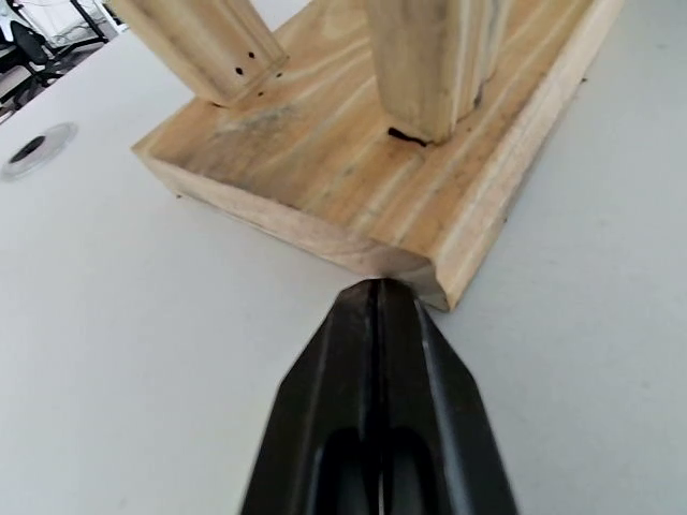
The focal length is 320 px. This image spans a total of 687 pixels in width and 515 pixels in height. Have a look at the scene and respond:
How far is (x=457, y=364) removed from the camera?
0.06 meters

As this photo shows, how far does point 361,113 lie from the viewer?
0.12 meters

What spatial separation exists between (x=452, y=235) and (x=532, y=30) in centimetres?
9.3

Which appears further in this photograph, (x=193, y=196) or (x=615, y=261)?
(x=193, y=196)

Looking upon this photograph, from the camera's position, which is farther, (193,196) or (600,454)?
(193,196)

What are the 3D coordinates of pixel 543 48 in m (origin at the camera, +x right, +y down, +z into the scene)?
(0.061, -0.075, 0.108)

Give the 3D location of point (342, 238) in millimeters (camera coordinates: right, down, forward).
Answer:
(-5, -10, 92)

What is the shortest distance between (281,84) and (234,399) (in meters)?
0.14

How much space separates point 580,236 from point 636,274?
18 mm

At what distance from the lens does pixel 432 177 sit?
88mm

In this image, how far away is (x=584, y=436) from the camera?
0.247ft

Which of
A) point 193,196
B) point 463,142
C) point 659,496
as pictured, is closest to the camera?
point 659,496

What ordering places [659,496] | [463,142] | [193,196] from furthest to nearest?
[193,196] → [463,142] → [659,496]

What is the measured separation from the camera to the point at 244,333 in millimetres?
114

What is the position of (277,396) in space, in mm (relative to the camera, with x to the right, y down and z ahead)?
(-15, 23, 61)

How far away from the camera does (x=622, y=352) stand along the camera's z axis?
82 millimetres

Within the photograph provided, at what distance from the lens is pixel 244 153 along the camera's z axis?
0.12 metres

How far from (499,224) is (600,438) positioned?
6.3 centimetres

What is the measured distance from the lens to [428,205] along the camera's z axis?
8.3 cm

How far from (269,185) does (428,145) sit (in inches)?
2.04

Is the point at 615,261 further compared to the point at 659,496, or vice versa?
the point at 615,261

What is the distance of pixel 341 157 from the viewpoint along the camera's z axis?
0.10m

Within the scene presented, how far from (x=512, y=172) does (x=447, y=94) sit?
0.03m
